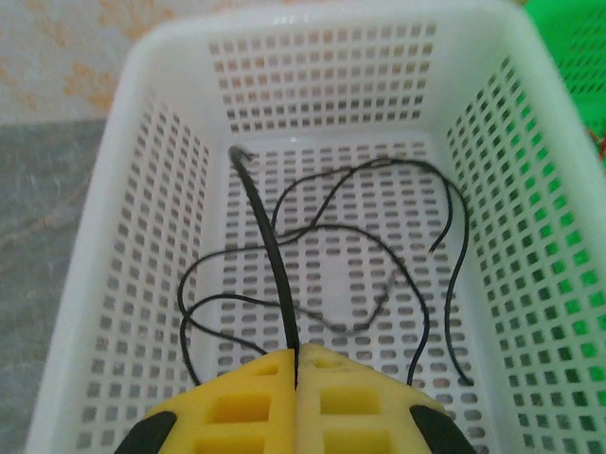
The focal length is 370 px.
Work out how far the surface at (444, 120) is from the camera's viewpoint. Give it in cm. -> The depth is 29.7 centimetres.
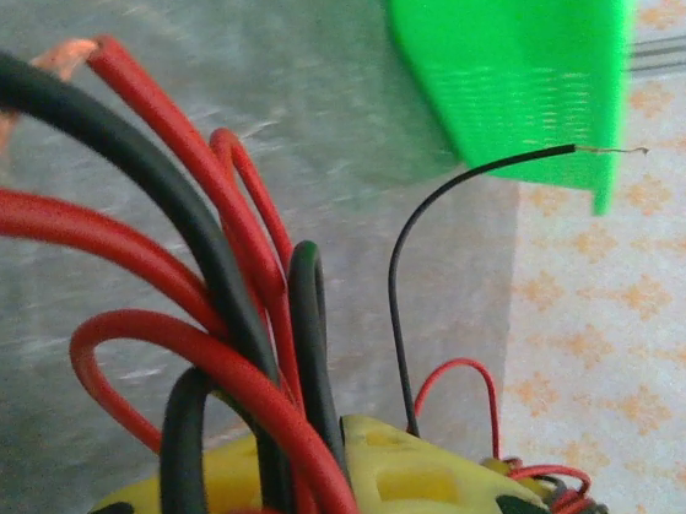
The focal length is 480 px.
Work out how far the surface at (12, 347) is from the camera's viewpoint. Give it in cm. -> The depth is 8.3 centimetres.
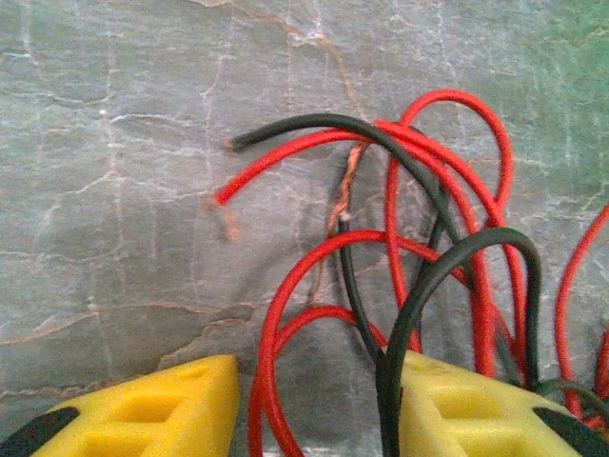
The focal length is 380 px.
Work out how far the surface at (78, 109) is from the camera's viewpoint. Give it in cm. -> The depth is 8.4 centimetres.
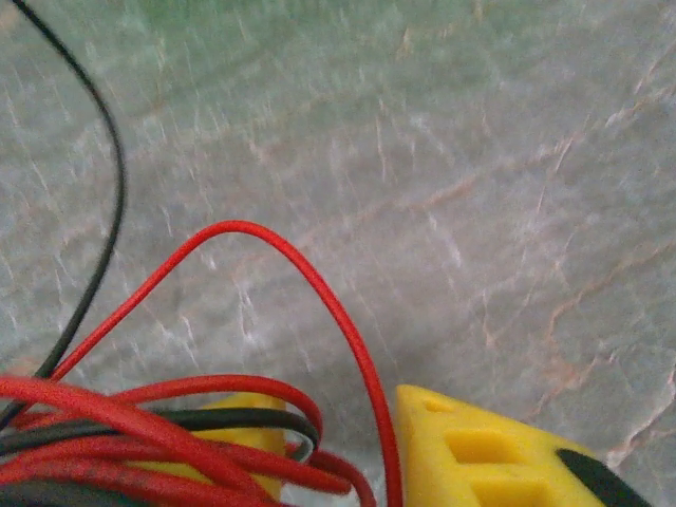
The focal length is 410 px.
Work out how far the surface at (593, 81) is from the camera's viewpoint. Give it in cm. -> The depth is 15.4 centimetres.
